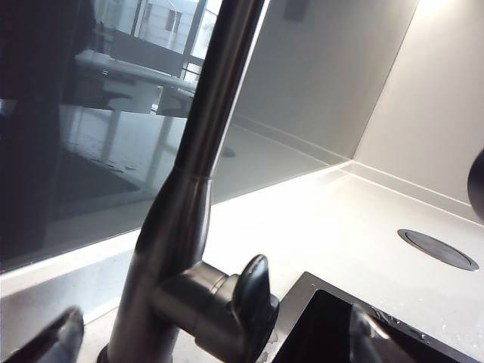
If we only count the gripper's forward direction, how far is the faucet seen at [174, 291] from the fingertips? 2.9 inches
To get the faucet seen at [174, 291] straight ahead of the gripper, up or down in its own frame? down
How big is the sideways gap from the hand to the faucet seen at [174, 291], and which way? 1.3 inches to the left
